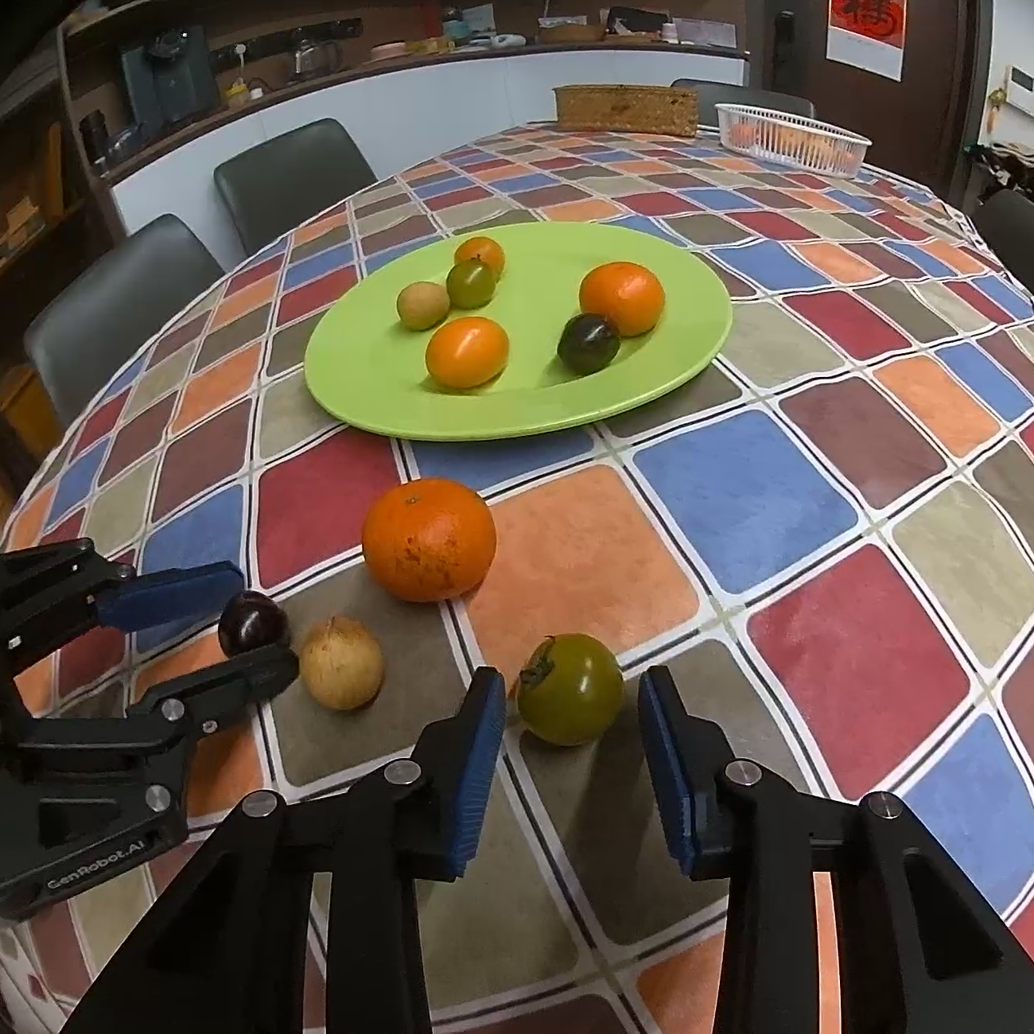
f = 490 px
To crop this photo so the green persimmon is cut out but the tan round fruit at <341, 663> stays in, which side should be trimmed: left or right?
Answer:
right
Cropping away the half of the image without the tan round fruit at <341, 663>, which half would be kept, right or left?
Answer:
left
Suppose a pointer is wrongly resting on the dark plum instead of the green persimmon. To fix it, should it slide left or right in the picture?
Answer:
right
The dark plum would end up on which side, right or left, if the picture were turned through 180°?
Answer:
right
